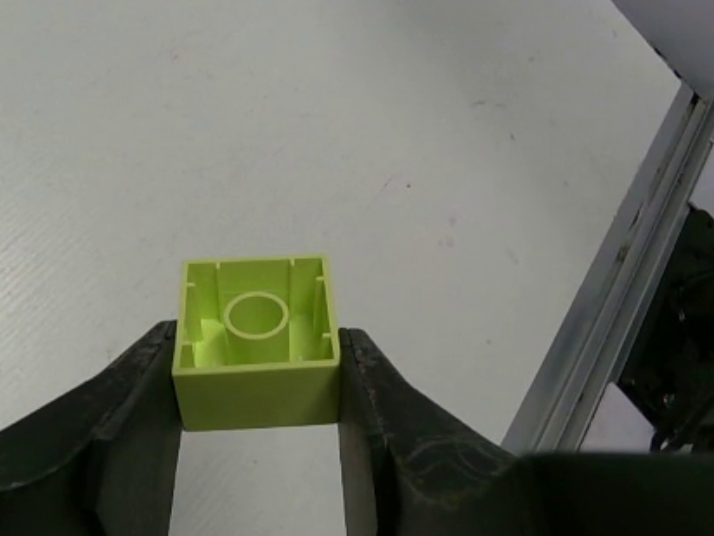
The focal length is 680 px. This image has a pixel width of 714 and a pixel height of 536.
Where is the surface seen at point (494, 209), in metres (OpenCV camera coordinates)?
(0.094, -0.041, 0.480)

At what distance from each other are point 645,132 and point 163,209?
440 millimetres

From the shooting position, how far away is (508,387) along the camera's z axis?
0.439m

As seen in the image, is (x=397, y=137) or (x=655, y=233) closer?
(x=397, y=137)

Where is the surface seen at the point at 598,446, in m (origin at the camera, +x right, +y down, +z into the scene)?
(0.156, 0.116, 0.460)

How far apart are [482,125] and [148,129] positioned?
0.248 m

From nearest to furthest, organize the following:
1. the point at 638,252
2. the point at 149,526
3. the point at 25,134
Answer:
the point at 149,526
the point at 25,134
the point at 638,252

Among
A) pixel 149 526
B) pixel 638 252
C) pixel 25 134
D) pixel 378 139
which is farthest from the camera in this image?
pixel 638 252

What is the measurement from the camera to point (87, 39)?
0.354 m

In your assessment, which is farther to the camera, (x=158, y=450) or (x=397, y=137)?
(x=397, y=137)

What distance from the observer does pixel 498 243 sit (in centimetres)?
47.2

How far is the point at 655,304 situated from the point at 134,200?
388 mm

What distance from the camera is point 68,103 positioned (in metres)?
0.338

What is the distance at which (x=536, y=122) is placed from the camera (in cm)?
53.3

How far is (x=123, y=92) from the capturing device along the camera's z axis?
1.170 feet

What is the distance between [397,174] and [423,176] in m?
0.021

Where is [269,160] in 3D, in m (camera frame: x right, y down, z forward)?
(-0.051, -0.063, 0.394)

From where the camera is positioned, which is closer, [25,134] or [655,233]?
[25,134]

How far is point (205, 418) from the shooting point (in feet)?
0.444

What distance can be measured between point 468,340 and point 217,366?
1.055ft

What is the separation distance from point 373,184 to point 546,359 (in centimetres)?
16.4

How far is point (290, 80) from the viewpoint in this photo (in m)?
0.419

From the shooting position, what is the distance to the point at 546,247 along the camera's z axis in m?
0.497
